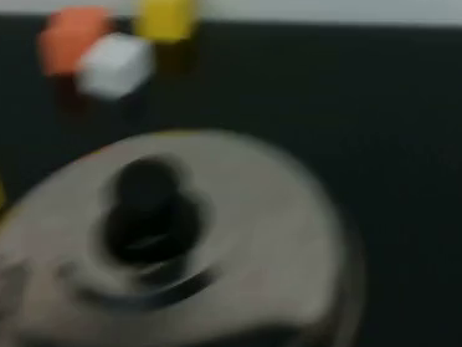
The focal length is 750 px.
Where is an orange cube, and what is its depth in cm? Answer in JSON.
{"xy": [73, 29], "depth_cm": 55.2}
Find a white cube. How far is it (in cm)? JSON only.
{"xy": [118, 61], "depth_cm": 53.5}
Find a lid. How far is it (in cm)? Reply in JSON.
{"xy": [179, 266], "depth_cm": 36.0}
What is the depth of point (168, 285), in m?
0.353
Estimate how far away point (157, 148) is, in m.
0.430
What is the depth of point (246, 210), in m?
0.394
